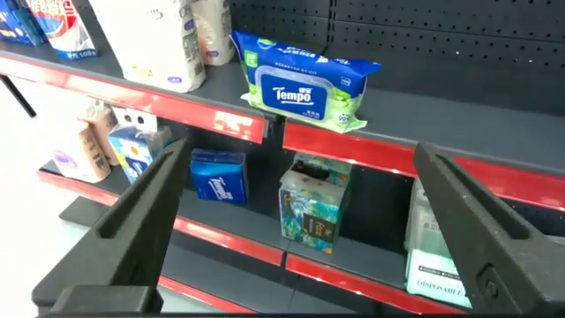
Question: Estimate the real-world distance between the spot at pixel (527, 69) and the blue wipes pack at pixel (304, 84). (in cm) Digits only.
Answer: 46.7

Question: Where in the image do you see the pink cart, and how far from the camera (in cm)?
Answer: Not in frame.

